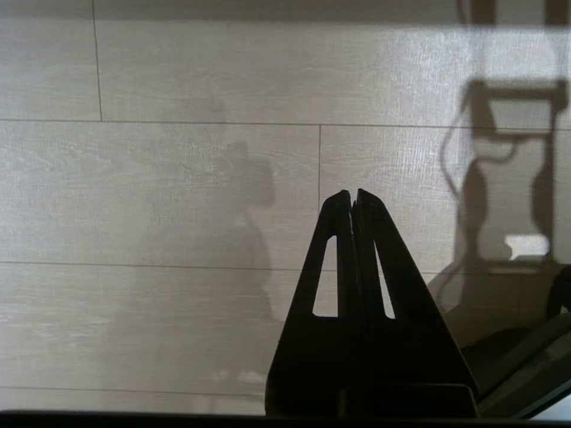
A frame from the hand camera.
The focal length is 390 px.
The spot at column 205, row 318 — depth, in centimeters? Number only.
56.7

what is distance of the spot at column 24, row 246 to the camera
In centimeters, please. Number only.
58.3

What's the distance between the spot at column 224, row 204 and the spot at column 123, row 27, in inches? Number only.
10.0

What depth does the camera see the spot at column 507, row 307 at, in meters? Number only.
0.514

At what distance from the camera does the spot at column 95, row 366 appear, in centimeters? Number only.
60.4

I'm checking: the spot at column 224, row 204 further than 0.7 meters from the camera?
no

